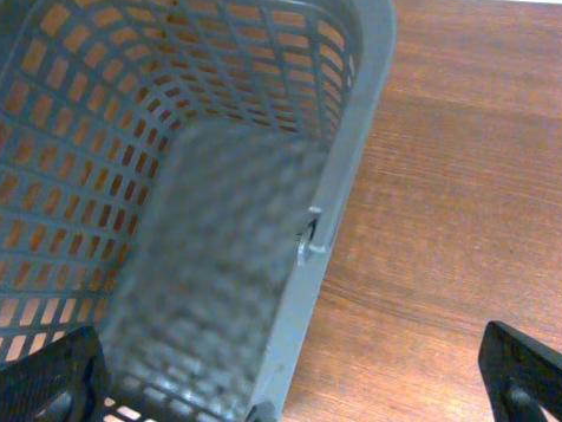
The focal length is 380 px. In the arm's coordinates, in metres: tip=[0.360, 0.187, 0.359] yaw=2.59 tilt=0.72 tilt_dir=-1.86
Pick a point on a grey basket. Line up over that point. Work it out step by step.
Grey basket: pixel (86, 86)
Going straight down, the gripper lands at: (359, 311)
Gap right in the image: about -0.243 m
Gap up in the image: about 0.206 m
Image right, in the arm's axes = (cos(yaw), sin(yaw)) = (cos(2.59), sin(2.59)) = (-0.852, 0.524)
Image up, in the arm's axes = (-sin(yaw), cos(yaw)) = (-0.524, -0.852)
Move = gap right * image right + gap up * image up = -0.243 * (-0.852, 0.524) + 0.206 * (-0.524, -0.852) = (0.099, -0.303) m
Goal = tip + move = (0.360, 0.187) + (0.099, -0.303) = (0.459, -0.116) m
Length of the move = sqrt(0.099^2 + (-0.303)^2) = 0.319 m
Lined up already (within 0.02 m)? 0.319 >= 0.02, so no
